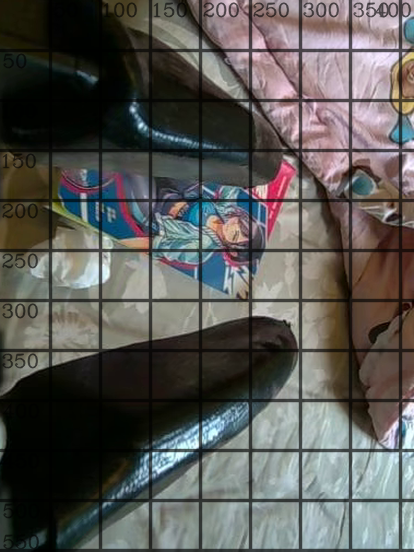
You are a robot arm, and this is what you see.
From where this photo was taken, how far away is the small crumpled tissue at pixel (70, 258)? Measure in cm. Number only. 32.8
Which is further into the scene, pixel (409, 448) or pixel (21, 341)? pixel (409, 448)
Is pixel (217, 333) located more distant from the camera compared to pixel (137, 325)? No.
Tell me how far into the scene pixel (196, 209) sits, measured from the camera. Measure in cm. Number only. 38.6
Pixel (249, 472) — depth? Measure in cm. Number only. 51.2
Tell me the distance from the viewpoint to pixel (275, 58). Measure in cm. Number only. 39.9
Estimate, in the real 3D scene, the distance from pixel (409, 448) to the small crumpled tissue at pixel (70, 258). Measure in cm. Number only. 65.7
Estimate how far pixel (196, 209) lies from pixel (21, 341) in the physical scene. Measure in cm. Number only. 17.5
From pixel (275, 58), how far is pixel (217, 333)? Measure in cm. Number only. 37.9
